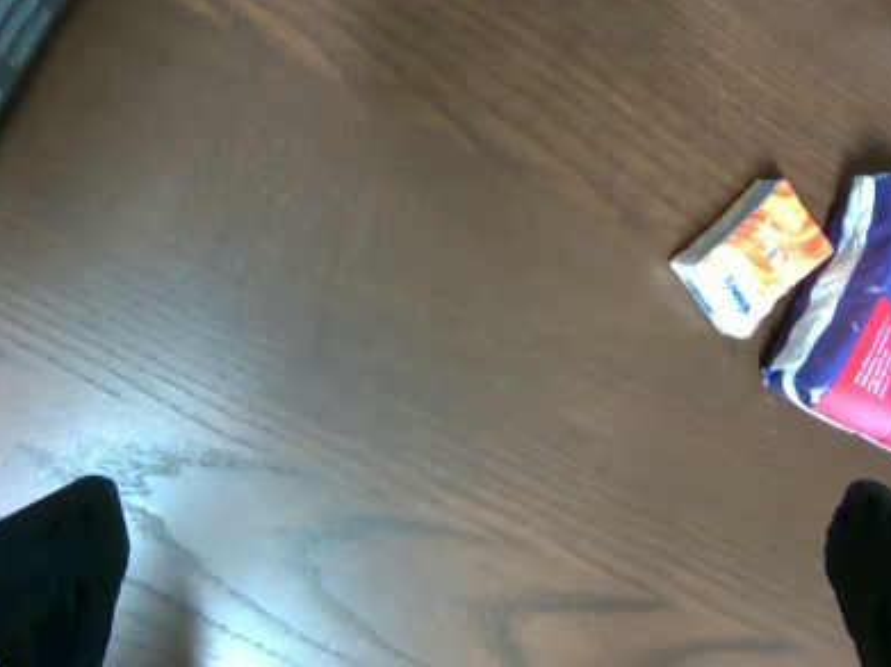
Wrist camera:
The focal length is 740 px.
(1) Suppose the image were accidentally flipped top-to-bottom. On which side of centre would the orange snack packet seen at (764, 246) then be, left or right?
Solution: right
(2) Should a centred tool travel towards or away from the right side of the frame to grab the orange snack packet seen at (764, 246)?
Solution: towards
